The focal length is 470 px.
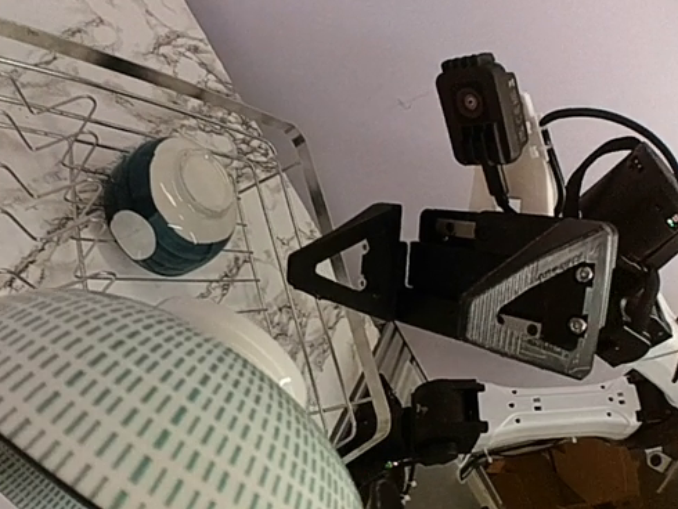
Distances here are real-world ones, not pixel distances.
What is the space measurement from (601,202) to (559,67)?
324 mm

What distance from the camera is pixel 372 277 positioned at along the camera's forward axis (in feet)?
0.837

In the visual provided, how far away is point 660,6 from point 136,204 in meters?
0.591

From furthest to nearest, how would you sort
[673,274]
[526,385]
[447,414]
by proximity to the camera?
[526,385] → [673,274] → [447,414]

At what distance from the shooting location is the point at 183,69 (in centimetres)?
51.3

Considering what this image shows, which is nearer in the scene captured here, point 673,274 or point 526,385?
point 673,274

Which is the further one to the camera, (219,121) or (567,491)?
(567,491)

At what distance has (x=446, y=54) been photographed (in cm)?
52.7

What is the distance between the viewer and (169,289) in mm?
390

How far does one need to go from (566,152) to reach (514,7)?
189mm

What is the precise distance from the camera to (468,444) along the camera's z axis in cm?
43.9

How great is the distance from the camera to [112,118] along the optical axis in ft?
1.306

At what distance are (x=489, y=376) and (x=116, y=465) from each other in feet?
2.380

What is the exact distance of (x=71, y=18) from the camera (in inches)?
15.14

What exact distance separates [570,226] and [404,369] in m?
0.557

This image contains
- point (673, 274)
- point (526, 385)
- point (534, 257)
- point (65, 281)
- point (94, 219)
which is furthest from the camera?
point (526, 385)

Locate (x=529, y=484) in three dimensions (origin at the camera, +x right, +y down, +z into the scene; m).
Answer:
(0.964, 1.171, 2.044)

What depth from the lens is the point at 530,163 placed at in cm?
22.3

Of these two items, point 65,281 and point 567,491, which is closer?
point 65,281

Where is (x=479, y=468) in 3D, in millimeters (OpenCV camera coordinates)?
(263, 401, 788)

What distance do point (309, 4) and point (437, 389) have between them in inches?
19.79

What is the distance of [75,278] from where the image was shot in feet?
1.037

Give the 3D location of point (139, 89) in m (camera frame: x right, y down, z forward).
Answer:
(-0.211, -0.174, 0.441)
